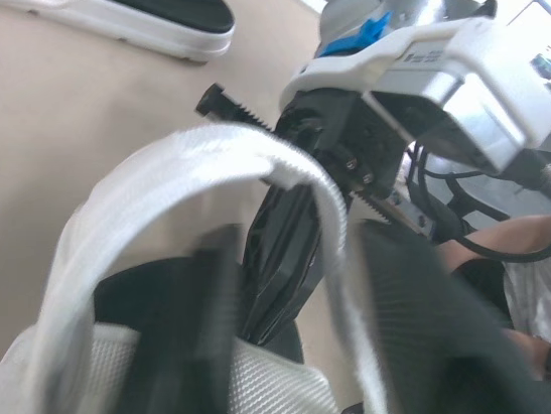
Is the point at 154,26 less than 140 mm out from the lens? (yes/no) no
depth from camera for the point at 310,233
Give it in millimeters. 155
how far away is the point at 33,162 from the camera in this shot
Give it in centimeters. 16.6
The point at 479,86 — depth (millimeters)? 119
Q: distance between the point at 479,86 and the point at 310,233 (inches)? 2.9
